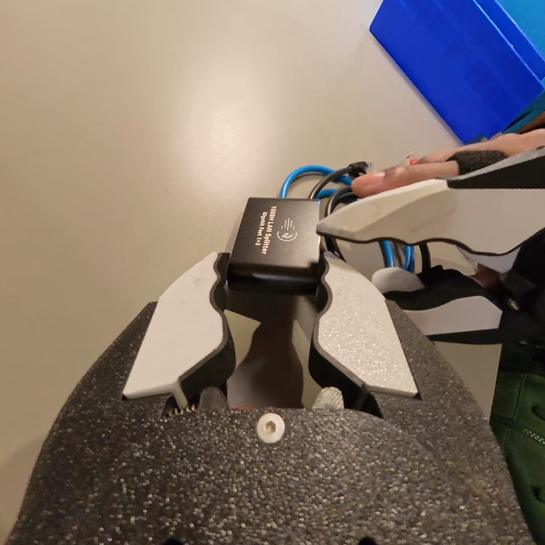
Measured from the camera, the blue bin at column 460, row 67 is 36 cm away.
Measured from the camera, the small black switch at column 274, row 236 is 14 cm away.
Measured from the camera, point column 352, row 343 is 7 cm away.
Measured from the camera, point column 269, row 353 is 15 cm away.
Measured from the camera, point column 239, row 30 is 25 cm away.
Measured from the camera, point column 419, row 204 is 10 cm away.
